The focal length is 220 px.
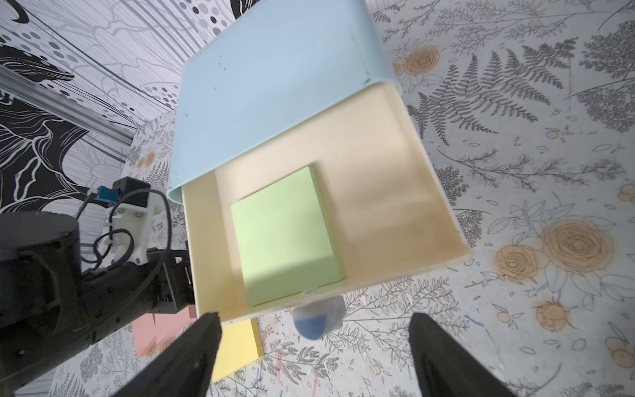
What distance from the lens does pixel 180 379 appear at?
0.069m

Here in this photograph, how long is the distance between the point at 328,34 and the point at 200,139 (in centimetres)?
10.7

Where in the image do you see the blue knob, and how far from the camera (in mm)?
(311, 323), 121 mm

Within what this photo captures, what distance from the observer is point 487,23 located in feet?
0.853

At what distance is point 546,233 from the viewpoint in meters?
0.185

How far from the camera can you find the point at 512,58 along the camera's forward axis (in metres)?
0.237

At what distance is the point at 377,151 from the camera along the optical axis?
15.0 cm

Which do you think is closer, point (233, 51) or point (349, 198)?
point (349, 198)

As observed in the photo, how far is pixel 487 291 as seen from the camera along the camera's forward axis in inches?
7.53

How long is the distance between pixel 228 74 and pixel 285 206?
10.2cm

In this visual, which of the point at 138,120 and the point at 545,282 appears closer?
the point at 545,282

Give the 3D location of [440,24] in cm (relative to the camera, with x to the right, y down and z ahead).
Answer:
(16.3, -21.0, 28.7)

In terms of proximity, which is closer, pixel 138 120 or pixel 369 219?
pixel 369 219

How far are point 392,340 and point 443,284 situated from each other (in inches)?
2.71

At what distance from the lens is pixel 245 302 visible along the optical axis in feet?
0.561

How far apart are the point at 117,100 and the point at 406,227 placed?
2.403 ft

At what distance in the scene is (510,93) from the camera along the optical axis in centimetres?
22.8

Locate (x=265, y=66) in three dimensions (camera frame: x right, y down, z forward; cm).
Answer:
(-3.3, -8.2, 14.9)
